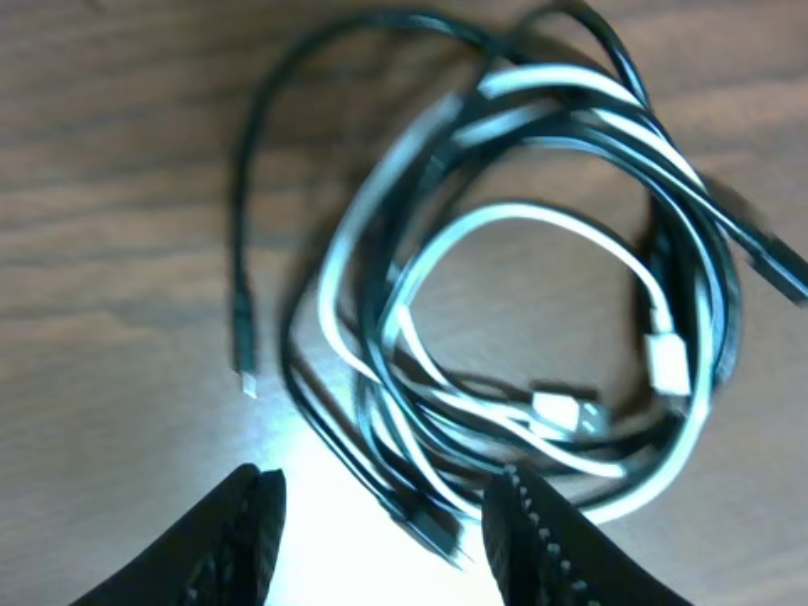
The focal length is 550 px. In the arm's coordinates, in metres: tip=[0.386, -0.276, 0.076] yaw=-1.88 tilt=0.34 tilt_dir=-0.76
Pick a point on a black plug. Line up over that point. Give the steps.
Black plug: at (798, 280)
Spot straight below the gripper: (343, 370)
Offset right in the image ≈ 0.138 m
Offset up in the image ≈ 0.031 m
Image right, in the arm's axes = (cos(yaw), sin(yaw)) = (cos(-1.88), sin(-1.88)) = (-0.304, -0.953)
Image up, in the arm's axes = (-sin(yaw), cos(yaw)) = (0.953, -0.304)
Move = offset right × image right + offset up × image up = 0.138 × (-0.304, -0.953) + 0.031 × (0.953, -0.304) = (-0.012, -0.141) m
Goal = tip + move = (0.386, -0.276) + (-0.012, -0.141) = (0.374, -0.417) m
Distance to move = √((-0.012)² + (-0.141)²) = 0.142 m
Lined up to begin with (within 0.02 m)? 0.142 ≥ 0.02, so no
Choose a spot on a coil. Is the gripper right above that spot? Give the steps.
Coil: at (517, 287)
Spot straight below the gripper: (343, 370)
Offset right in the image ≈ 0.057 m
Offset up in the image ≈ 0.026 m
Image right, in the arm's axes = (cos(yaw), sin(yaw)) = (cos(-1.88), sin(-1.88)) = (-0.304, -0.953)
Image up, in the arm's axes = (-sin(yaw), cos(yaw)) = (0.953, -0.304)
Move = offset right × image right + offset up × image up = 0.057 × (-0.304, -0.953) + 0.026 × (0.953, -0.304) = (0.007, -0.062) m
Goal = tip + move = (0.386, -0.276) + (0.007, -0.062) = (0.393, -0.338) m
Distance to move = √(0.007² + (-0.062)²) = 0.062 m
Lined up (within 0.02 m)? 0.062 ≥ 0.02, so no
